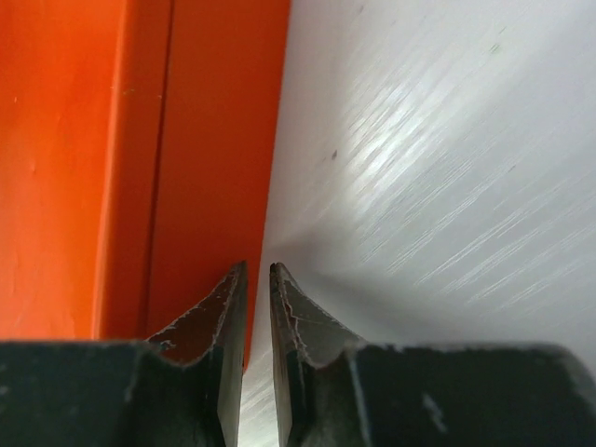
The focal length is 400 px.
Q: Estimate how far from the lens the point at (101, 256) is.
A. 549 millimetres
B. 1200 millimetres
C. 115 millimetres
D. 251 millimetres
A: C
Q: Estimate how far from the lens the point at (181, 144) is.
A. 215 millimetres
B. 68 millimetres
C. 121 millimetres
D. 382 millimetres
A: C
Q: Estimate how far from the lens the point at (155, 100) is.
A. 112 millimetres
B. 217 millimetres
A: A
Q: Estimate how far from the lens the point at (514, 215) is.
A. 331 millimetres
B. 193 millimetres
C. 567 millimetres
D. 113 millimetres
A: D
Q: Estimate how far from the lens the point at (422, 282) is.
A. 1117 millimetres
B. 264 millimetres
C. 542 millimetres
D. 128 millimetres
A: D
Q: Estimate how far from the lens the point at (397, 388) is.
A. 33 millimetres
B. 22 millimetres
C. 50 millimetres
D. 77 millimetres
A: A
